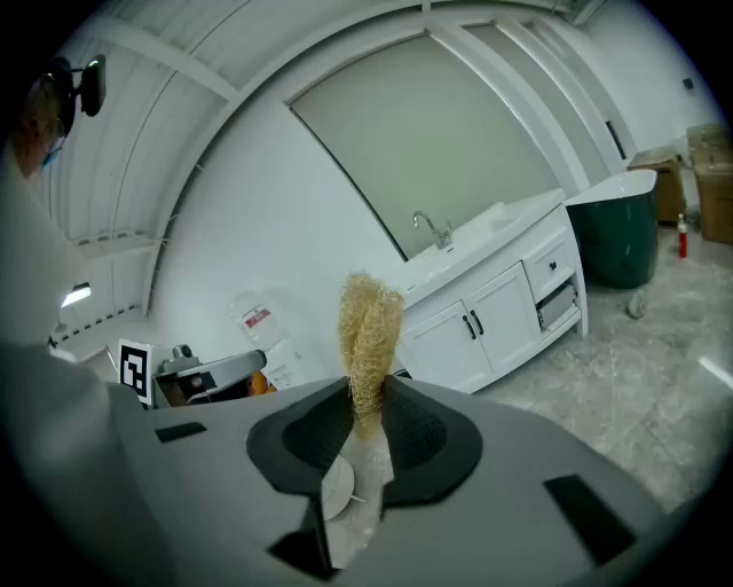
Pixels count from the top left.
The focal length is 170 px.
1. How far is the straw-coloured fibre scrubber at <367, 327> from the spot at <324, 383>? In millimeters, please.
approx. 43 millimeters
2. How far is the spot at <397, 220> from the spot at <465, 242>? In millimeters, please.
approx. 507 millimeters
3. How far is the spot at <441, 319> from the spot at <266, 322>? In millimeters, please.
approx. 1230 millimeters
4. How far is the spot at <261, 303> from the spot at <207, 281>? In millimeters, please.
approx. 854 millimeters
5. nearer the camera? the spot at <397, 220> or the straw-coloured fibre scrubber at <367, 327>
the straw-coloured fibre scrubber at <367, 327>
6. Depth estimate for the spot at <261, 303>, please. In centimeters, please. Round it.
approx. 128 centimeters
